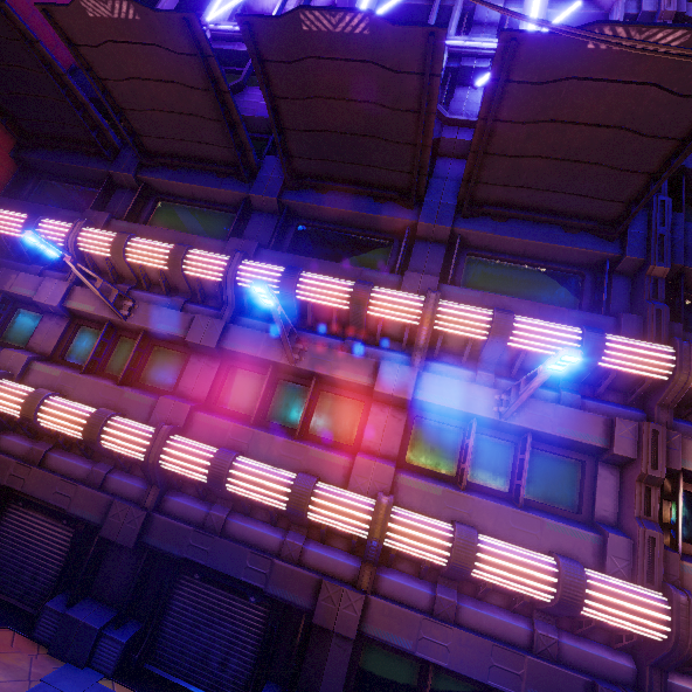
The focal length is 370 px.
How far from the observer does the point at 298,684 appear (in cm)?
750

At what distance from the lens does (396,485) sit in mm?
8082

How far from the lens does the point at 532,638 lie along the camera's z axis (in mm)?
7275

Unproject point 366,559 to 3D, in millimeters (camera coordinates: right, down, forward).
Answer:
(401, 4257, 7597)

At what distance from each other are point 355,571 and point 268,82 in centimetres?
1087

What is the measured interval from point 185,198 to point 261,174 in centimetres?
284

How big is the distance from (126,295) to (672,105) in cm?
1243

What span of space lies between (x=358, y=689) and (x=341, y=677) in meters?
0.51

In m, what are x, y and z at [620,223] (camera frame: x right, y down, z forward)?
(6.62, -2.97, 9.13)

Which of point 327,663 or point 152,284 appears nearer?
point 327,663

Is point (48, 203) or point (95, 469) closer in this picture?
point (95, 469)

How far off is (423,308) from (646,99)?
5.36m

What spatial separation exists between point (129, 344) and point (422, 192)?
30.4 ft

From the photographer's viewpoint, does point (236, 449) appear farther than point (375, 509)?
Yes

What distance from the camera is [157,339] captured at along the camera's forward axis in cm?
1036

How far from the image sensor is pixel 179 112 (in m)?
9.96

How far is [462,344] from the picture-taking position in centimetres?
896

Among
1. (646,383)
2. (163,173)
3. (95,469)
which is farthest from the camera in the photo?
(163,173)

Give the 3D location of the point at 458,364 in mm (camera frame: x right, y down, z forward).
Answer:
(2754, 430, 9242)

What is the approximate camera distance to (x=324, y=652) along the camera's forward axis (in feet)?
25.0

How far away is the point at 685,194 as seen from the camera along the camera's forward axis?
404 inches

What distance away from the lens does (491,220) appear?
32.5 ft

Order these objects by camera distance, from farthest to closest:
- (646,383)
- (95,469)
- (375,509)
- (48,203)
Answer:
(48,203), (95,469), (646,383), (375,509)
